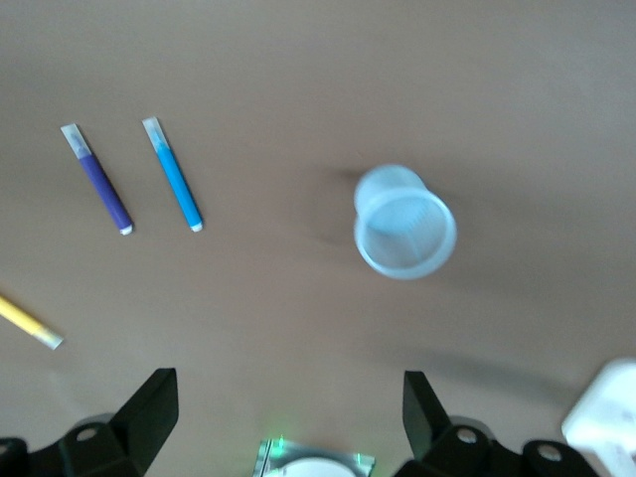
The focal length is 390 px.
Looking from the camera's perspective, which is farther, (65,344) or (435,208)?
(65,344)

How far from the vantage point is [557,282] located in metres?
0.485

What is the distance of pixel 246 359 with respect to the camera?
556 millimetres

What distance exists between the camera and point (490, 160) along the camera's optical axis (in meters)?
0.420

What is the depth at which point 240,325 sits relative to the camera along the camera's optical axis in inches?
20.87

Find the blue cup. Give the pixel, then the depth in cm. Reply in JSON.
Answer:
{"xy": [404, 233], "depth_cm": 44.9}

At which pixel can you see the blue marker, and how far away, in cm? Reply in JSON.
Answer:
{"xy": [172, 174], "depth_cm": 42.9}

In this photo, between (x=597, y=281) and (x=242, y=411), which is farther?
(x=242, y=411)

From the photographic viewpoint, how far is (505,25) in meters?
0.364

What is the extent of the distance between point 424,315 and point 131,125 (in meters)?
0.423

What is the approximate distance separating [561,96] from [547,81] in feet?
0.077

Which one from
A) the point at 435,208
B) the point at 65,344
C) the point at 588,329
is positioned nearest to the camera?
the point at 435,208

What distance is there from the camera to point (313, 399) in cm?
58.8

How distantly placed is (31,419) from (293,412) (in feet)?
1.432

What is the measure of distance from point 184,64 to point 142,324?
349 millimetres

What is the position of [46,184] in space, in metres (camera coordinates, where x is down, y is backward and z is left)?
(-0.066, -0.449, 0.323)

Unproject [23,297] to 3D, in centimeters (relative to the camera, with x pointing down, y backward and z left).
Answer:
(7.9, -52.1, 40.7)

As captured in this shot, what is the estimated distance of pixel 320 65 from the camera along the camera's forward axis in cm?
38.4

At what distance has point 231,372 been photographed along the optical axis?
1.863 feet
